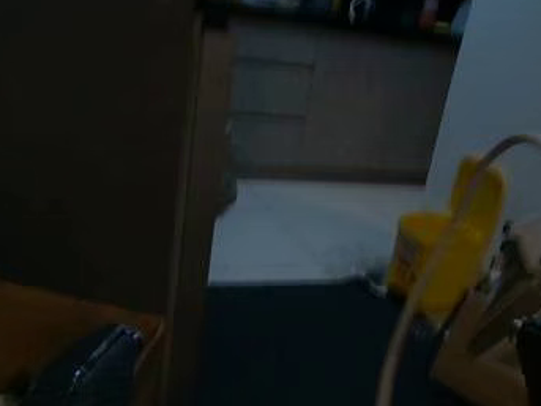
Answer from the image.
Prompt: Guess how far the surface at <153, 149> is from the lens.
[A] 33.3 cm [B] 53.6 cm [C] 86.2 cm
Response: [C] 86.2 cm

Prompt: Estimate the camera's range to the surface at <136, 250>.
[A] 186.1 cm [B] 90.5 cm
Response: [B] 90.5 cm

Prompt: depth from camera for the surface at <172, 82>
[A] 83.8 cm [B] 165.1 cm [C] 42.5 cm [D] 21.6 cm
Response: [A] 83.8 cm

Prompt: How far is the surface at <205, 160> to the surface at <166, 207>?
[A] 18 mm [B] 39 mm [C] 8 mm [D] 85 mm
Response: [D] 85 mm

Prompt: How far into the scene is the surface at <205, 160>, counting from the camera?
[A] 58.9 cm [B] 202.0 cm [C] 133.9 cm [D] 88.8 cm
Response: [D] 88.8 cm

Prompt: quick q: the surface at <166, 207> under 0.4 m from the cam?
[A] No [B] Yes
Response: [A] No

